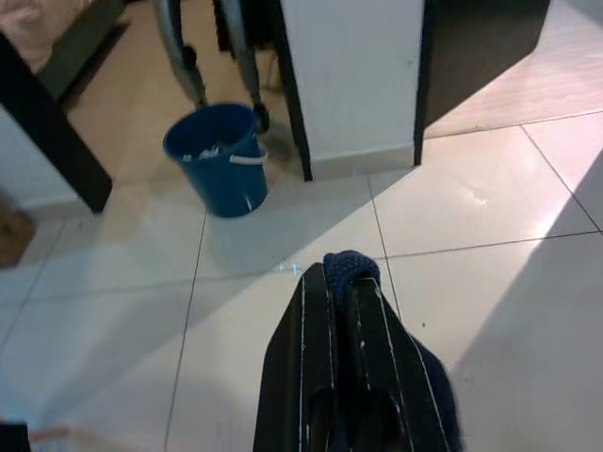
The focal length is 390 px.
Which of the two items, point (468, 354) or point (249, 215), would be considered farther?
point (249, 215)

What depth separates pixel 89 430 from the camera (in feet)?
2.69

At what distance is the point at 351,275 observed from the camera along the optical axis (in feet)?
0.29

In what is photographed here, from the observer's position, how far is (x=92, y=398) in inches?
33.86

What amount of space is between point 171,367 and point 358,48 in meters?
0.86

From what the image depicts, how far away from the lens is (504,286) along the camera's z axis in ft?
2.93

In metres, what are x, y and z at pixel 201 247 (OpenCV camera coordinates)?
(-0.296, 0.063, 1.090)

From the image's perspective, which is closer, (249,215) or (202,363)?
(202,363)

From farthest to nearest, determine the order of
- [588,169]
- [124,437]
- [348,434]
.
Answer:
[588,169], [124,437], [348,434]

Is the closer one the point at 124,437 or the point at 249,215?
the point at 124,437

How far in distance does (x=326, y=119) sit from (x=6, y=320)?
3.372ft

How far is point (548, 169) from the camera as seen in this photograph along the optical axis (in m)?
1.07

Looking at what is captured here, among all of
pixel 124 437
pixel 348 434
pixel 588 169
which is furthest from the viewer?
pixel 588 169

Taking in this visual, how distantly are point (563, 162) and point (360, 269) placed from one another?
124.1cm

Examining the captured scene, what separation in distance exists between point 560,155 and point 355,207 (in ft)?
2.01

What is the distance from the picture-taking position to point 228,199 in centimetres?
108.3

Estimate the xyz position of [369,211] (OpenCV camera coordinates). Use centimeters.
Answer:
(18.3, -3.9, 108.3)

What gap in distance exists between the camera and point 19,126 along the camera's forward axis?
3.266 ft

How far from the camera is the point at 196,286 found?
1001mm

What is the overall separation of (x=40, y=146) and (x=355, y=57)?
34.86 inches

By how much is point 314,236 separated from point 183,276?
370mm

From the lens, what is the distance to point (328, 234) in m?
1.05

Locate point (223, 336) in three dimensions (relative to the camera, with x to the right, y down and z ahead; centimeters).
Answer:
(-19.2, 26.3, 90.0)
